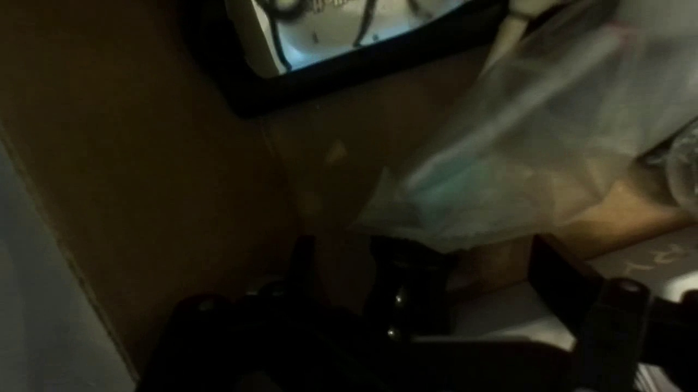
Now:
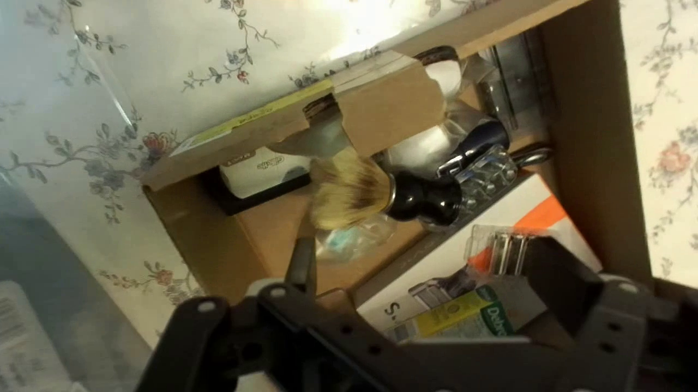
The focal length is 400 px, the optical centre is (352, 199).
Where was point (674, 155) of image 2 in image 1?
out of view
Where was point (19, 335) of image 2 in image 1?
out of view
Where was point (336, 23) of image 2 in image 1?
out of view
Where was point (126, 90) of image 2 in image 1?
out of view
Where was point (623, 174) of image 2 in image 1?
out of view
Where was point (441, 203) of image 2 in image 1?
out of view
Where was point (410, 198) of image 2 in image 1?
out of view
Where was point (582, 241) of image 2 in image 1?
out of view
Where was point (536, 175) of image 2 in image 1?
out of view
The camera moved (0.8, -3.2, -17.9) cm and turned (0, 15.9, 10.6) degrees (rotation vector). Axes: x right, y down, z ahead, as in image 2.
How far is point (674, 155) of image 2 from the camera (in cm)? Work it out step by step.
Match in image 1: out of view, so can't triangulate
Depth by eye ≈ 35.4 cm
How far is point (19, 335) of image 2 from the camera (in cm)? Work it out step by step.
Match in image 1: out of view, so can't triangulate
Depth by eye ≈ 24.0 cm
